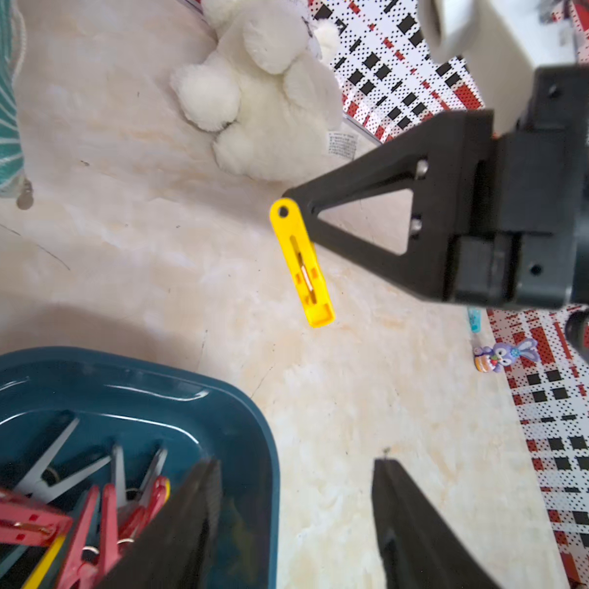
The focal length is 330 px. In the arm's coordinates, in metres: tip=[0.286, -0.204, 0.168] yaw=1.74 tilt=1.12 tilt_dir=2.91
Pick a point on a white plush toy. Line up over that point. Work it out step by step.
White plush toy: at (267, 97)
Spot straight below the gripper: (137, 484)
Offset right in the image ≈ 0.031 m
Offset up in the image ≈ 0.294 m
Image right, in the arm's axes = (cos(yaw), sin(yaw)) = (cos(1.74), sin(1.74)) = (-0.168, 0.986)
Image up, in the arm's axes = (-sin(yaw), cos(yaw)) = (-0.986, -0.168)
Move = offset right · image right + offset up · image up = 0.031 · (-0.168, 0.986) + 0.294 · (-0.986, -0.168) = (-0.295, -0.019) m
Goal = tip + move = (0.286, -0.204) + (-0.295, -0.019) = (-0.009, -0.223) m
Length of the move = √((-0.295)² + (-0.019)²) = 0.296 m
Lined up already (within 0.02 m)? 0.296 ≥ 0.02, so no
